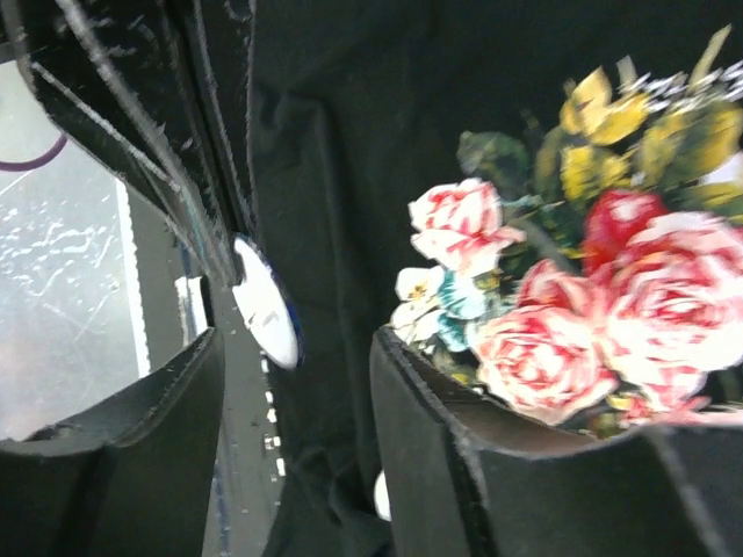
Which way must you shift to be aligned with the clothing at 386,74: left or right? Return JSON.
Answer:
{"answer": "right"}
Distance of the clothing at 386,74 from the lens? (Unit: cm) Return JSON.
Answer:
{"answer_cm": 29.3}
